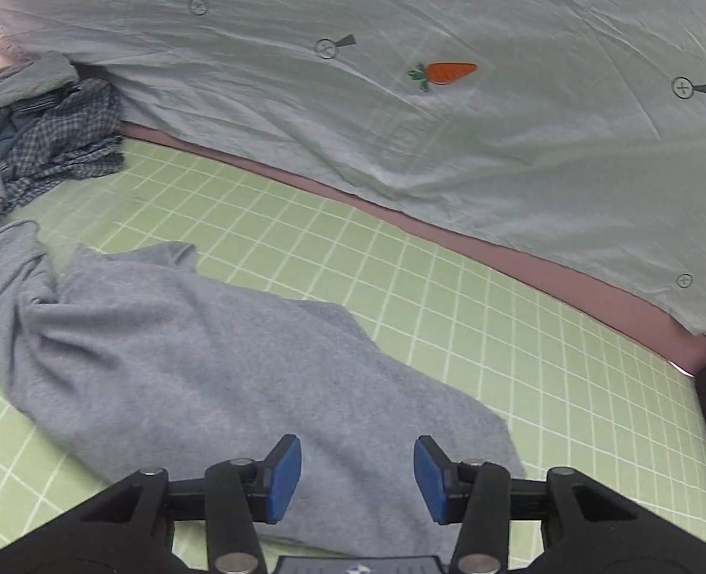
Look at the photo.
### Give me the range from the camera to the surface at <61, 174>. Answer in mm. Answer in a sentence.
The depth of the surface at <61, 174> is 458 mm.

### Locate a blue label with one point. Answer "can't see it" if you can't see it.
can't see it

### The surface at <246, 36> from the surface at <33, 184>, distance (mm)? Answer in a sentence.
The real-world distance between the surface at <246, 36> and the surface at <33, 184> is approximately 348 mm.

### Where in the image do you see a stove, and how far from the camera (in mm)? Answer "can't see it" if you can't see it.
can't see it

